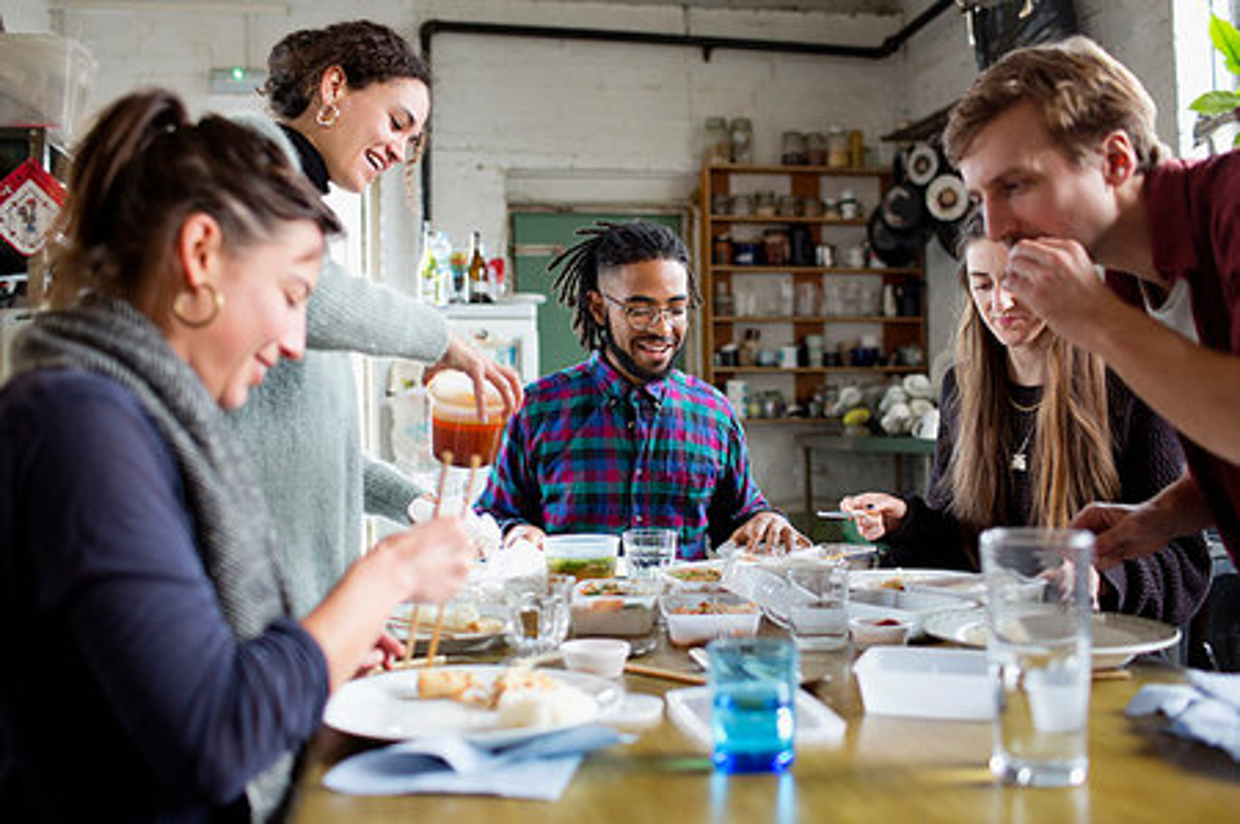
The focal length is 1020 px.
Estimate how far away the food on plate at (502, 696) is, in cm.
105.4
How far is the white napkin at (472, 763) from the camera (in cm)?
93.5
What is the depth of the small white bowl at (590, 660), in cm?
126.2
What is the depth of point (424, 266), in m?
4.875
